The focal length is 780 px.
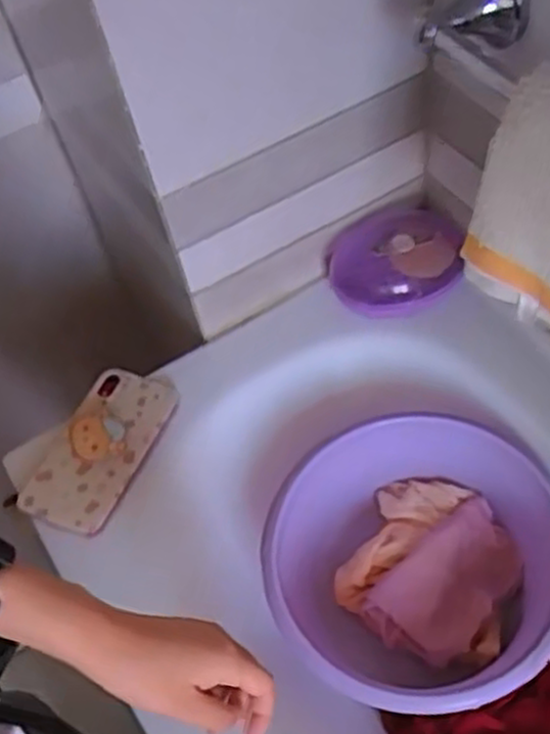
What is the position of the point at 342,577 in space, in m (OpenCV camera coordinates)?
(0.063, 0.192, 0.676)

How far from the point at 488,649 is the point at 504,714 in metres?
0.06

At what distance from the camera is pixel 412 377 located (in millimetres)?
719

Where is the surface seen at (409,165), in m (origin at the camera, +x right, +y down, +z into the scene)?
(0.133, -0.182, 0.766)

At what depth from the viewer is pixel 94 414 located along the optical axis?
2.228 ft

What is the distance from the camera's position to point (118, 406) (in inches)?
27.53

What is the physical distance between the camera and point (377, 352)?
0.73 meters

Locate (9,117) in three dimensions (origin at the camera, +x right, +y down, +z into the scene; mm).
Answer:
(-248, -229, 859)

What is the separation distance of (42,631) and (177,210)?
1.153ft

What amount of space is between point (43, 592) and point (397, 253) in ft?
1.46

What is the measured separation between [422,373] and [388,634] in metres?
0.24

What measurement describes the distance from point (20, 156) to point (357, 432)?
47.6cm

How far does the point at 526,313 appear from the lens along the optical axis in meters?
0.54

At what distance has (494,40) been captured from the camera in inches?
23.43

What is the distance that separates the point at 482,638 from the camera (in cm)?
62.3

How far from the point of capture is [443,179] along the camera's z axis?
73.9cm

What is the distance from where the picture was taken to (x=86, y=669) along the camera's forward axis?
1.402ft
